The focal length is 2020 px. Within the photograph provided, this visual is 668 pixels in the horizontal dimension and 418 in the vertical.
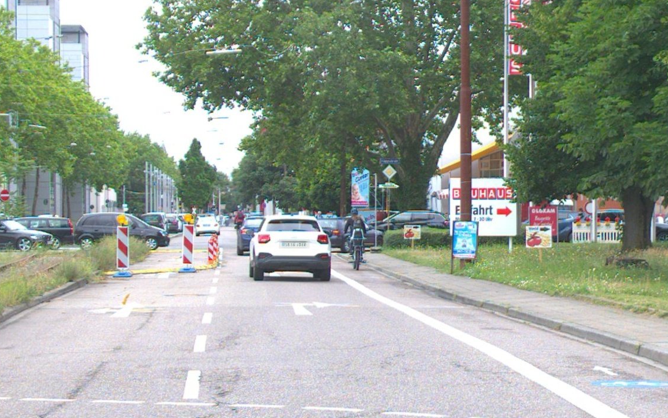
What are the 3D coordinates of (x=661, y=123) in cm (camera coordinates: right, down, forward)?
(670, -173, 4111)

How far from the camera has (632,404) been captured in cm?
1497

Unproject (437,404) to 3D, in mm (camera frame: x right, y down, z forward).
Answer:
(759, 1421, 14748)

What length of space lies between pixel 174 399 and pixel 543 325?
31.6 feet

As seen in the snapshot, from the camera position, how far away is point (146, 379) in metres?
17.1

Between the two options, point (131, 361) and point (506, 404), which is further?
point (131, 361)

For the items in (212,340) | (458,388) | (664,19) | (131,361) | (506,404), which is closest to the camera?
(506,404)

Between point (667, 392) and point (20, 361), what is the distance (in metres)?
6.65

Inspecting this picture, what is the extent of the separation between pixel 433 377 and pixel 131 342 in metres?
5.61

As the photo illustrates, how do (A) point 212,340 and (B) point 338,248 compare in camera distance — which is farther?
(B) point 338,248

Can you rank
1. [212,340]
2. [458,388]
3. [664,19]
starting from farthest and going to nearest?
1. [664,19]
2. [212,340]
3. [458,388]

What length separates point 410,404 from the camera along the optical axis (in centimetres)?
1474

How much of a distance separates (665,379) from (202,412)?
15.4 ft

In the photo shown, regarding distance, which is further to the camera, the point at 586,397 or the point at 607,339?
the point at 607,339

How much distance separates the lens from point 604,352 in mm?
19707

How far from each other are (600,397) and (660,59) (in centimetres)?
2888

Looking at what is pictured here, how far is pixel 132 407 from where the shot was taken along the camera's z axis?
582 inches

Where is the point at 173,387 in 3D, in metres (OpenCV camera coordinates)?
(-1.31, 1.44, 16.44)

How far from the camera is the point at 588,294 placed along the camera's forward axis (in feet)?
99.2

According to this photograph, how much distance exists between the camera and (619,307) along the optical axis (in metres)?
26.1

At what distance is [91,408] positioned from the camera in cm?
1483

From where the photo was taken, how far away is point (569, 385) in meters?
16.4

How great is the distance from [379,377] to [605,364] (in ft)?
8.50
